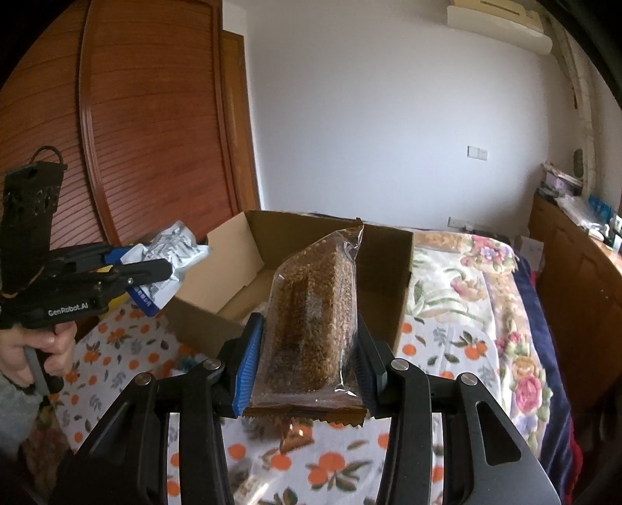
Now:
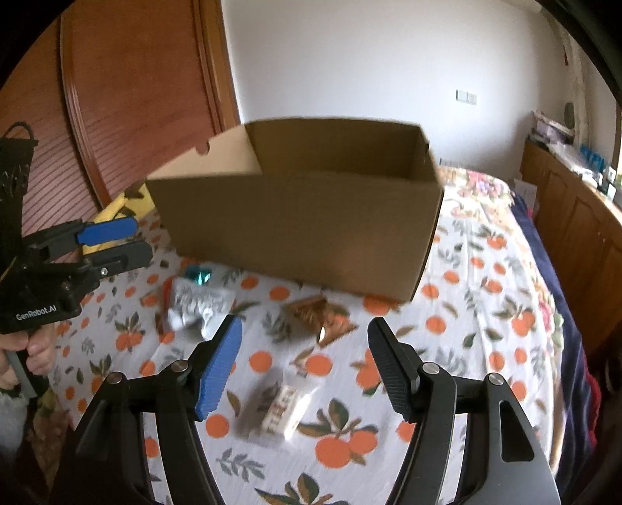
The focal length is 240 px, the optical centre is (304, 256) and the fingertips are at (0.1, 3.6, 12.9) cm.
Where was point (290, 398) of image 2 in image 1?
[253, 484]
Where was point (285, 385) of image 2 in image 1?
[251, 474]
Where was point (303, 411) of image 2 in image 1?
[262, 493]
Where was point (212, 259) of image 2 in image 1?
[206, 352]
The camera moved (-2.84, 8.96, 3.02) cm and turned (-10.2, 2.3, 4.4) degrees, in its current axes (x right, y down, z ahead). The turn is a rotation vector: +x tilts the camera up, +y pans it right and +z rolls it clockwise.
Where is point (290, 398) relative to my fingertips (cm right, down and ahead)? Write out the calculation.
Same point in image 1: (253, 484)
Lens distortion: too large to triangulate
Depth ≈ 14.9 cm
Right of the camera ≈ -1.0 cm
Down from the camera ≈ 10.1 cm
Offset = (right, down, depth) - fingertips = (-1.0, 10.1, 14.9) - (0.1, 3.6, 12.9) = (-1.1, 6.5, 2.0) cm
If I closed now, would that point be between the fingertips? no
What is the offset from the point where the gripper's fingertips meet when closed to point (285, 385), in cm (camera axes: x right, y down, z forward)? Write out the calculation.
Same point in image 1: (251, 474)
Lens distortion: too large to triangulate
Depth ≈ 16.1 cm
Right of the camera ≈ -1.5 cm
Down from the camera ≈ 9.7 cm
Offset = (right, down, depth) - fingertips = (-1.5, 9.7, 16.1) - (0.1, 3.6, 12.9) = (-1.6, 6.1, 3.2) cm
If I closed now, would that point be between the fingertips? no
